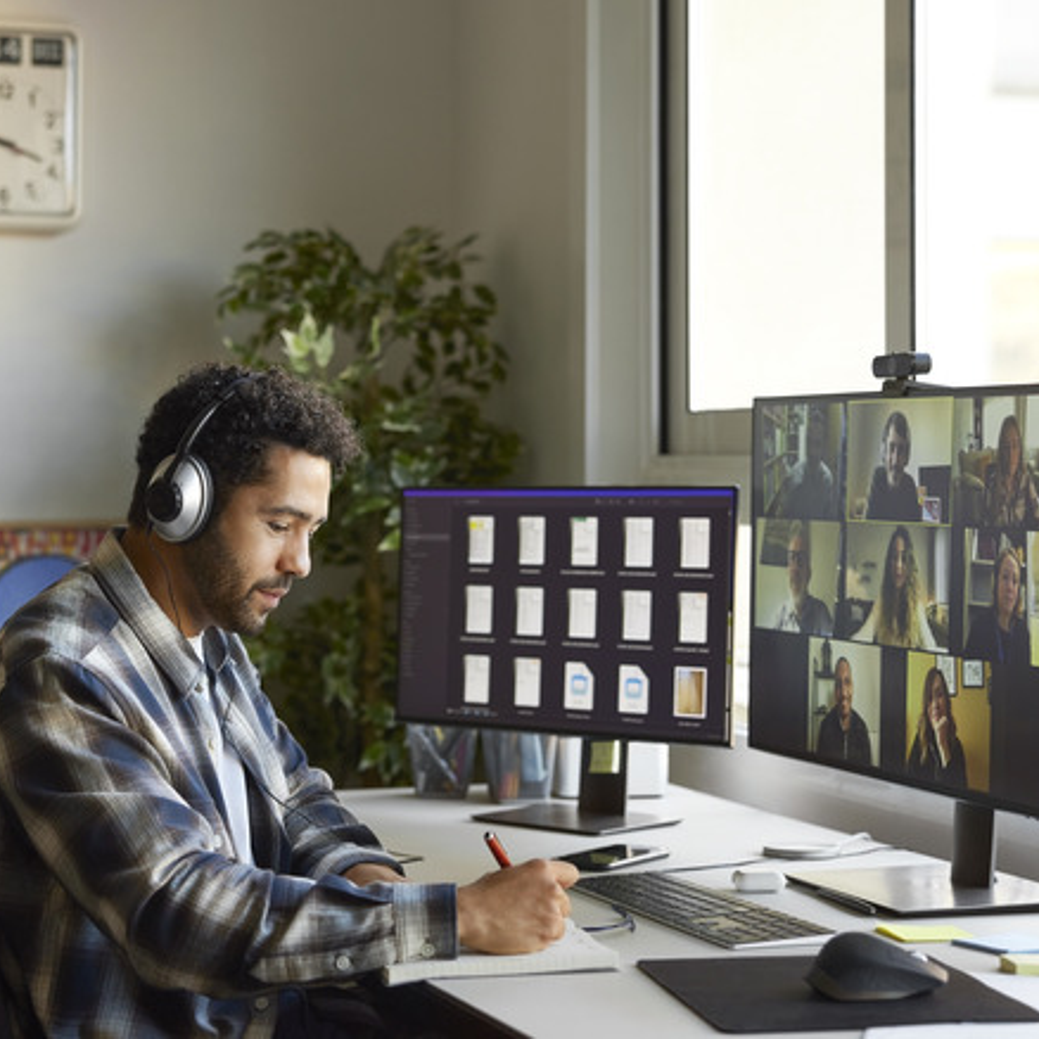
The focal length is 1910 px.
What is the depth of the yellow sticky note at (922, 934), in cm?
198.4
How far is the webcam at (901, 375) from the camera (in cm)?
222.1
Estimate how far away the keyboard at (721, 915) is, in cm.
209.2
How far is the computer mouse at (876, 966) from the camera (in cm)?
172.5
